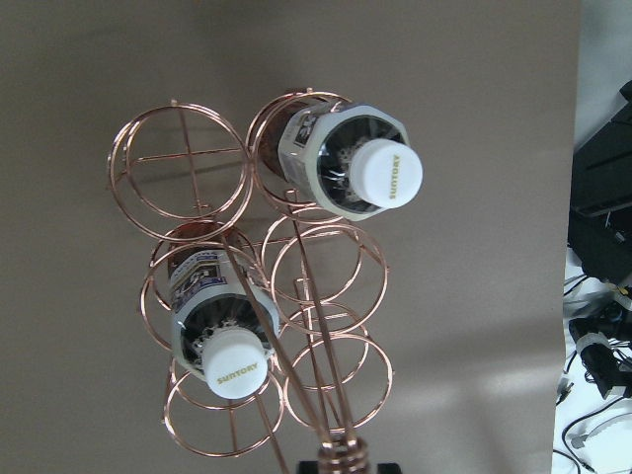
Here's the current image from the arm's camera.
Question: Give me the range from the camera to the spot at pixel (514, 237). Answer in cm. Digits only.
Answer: 48.1

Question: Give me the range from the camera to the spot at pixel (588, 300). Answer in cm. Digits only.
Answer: 68.3

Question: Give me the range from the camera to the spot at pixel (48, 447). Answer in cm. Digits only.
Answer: 51.5

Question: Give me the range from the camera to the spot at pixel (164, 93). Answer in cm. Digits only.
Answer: 39.5

